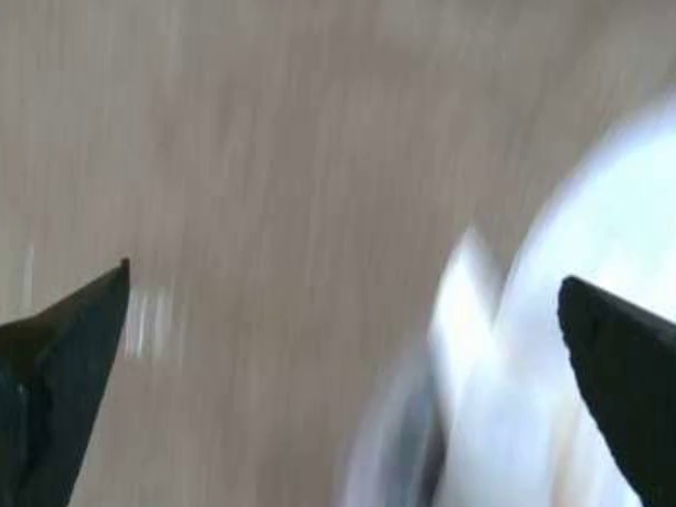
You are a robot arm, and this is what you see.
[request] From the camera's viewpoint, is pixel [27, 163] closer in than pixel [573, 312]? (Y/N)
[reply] N
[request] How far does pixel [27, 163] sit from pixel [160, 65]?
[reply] Somewhere around 6 in.
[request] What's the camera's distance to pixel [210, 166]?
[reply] Maybe 20 in.
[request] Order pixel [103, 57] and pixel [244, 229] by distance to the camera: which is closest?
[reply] Pixel [244, 229] is nearer.
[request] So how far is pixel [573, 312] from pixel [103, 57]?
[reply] Roughly 22 in.
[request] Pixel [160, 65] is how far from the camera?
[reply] Depth: 22 in.
